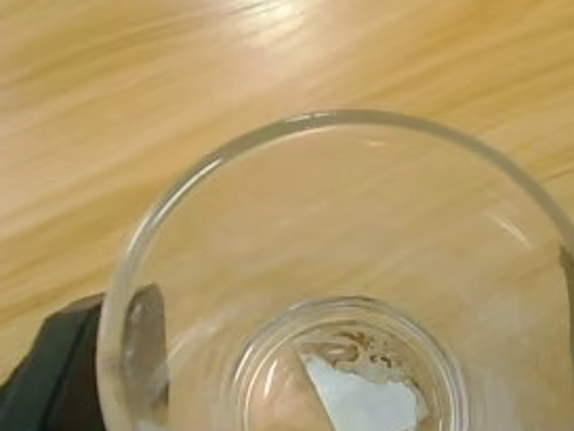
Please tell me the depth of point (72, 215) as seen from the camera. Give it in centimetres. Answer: Around 18.8 cm
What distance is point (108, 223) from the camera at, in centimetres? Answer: Around 18.6 cm
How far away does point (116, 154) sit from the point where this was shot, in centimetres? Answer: Around 19.7 cm
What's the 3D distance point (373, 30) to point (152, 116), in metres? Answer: Around 0.077 m
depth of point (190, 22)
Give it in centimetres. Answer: Around 21.9 cm
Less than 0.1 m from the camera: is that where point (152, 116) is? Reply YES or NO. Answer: NO
